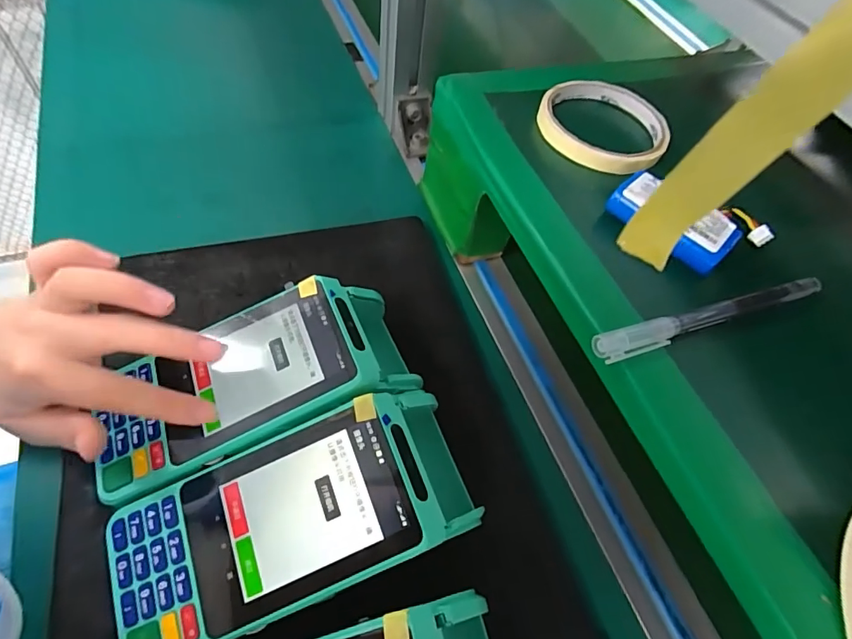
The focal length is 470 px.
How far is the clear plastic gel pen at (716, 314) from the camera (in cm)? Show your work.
Opposite edges: (592, 352), (822, 287)
Physical span across the view ≈ 12.0 cm
Span in the image = √((822 − 592)² + (352 − 287)²) = 239 px
Distance = focal length × physical span / span in the image = 470 × 12.0 / 239 = 23.6 cm
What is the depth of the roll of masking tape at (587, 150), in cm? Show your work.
Opposite edges: (538, 107), (667, 149)
Physical span across the view ≈ 9.2 cm
Span in the image = √((667 − 538)² + (149 − 107)²) = 136 px
Distance = focal length × physical span / span in the image = 470 × 9.2 / 136 = 31.8 cm
